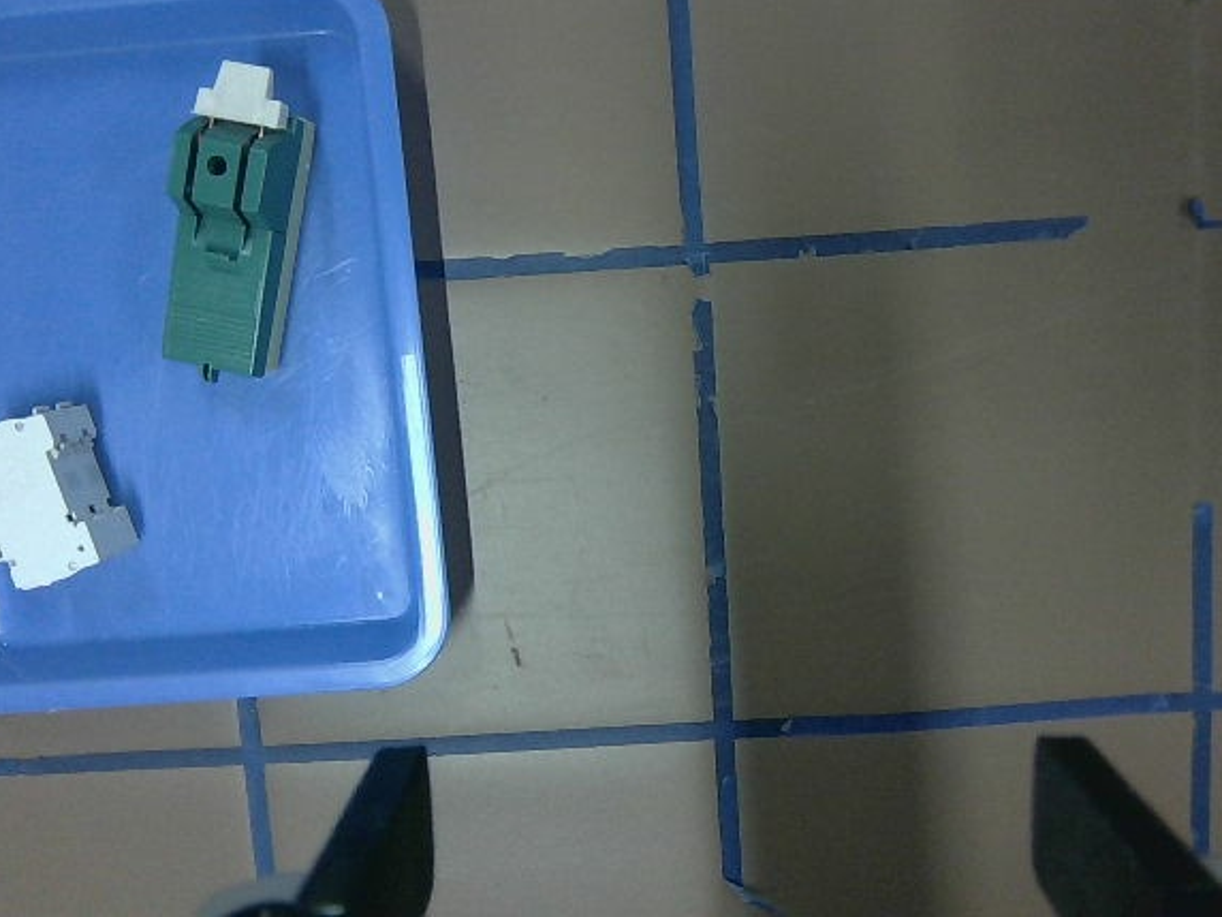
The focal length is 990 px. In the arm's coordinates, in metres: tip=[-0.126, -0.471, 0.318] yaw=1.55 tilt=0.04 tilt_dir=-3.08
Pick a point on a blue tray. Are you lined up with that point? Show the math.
Blue tray: pixel (283, 573)
Spot straight below the gripper: (679, 473)
Offset right in the image ≈ -0.197 m
Offset up in the image ≈ -0.045 m
Image right, in the arm's axes = (cos(yaw), sin(yaw)) = (cos(1.55), sin(1.55)) = (0.021, 1.000)
Image up, in the arm's axes = (-sin(yaw), cos(yaw)) = (-1.000, 0.021)
Move = offset right × image right + offset up × image up = -0.197 × (0.021, 1.000) + (-0.045) × (-1.000, 0.021) = (0.041, -0.198) m
Goal = tip + move = (-0.126, -0.471) + (0.041, -0.198) = (-0.085, -0.669) m
Length of the move = √(0.041² + (-0.198)²) = 0.202 m
Lined up (within 0.02 m)? 0.202 ≥ 0.02, so no
